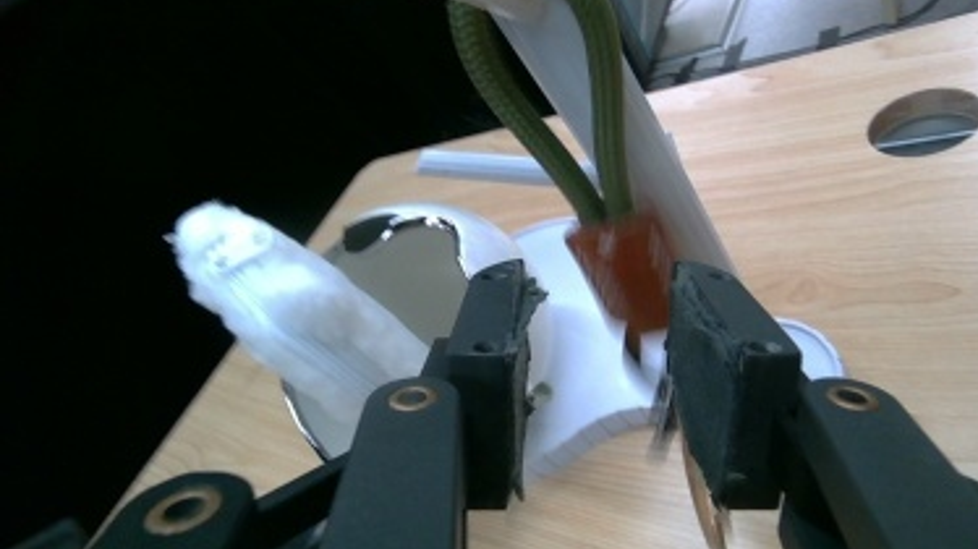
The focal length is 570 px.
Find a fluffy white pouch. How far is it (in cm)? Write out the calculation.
Position in the image: (312, 328)
Edges: (252, 352), (326, 260)
Apparent span = √((326 - 252)² + (352 - 260)²) = 118 px
Actual span ≈ 3.9 cm
Distance = focal length × actual span / apparent span = 570 × 3.9 / 118 = 18.8 cm
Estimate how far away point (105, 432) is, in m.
0.882
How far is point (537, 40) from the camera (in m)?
0.121
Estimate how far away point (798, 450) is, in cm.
7.1
